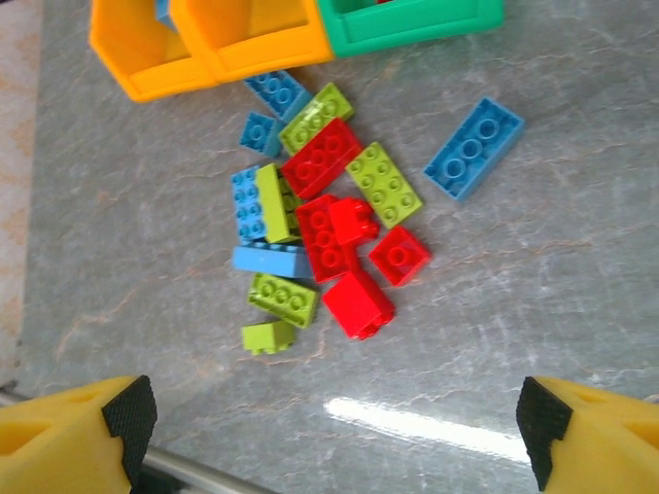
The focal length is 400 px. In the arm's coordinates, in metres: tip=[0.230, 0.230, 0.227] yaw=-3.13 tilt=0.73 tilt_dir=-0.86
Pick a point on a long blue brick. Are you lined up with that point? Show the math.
Long blue brick: pixel (278, 259)
Going straight down, the gripper lands at: (489, 316)
Gap right in the image: about -0.152 m
Gap up in the image: about 0.042 m
Image right, in the arm's axes = (cos(yaw), sin(yaw)) = (cos(-3.13), sin(-3.13)) = (-1.000, -0.012)
Image up, in the arm's axes = (-sin(yaw), cos(yaw)) = (0.012, -1.000)
Move = gap right * image right + gap up * image up = -0.152 * (-1.000, -0.012) + 0.042 * (0.012, -1.000) = (0.153, -0.040) m
Goal = tip + move = (0.230, 0.230) + (0.153, -0.040) = (0.383, 0.190) m
Length of the move = sqrt(0.153^2 + (-0.040)^2) = 0.158 m
Lined up (within 0.02 m)? 0.158 >= 0.02, so no
